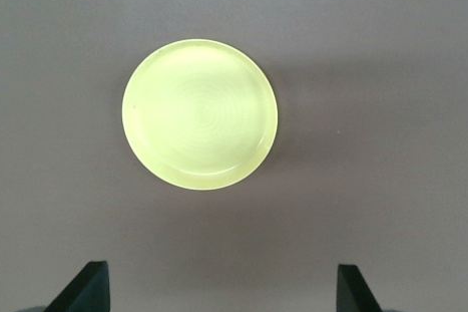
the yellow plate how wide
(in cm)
About 18.7 centimetres.
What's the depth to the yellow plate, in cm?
About 47.6 centimetres.
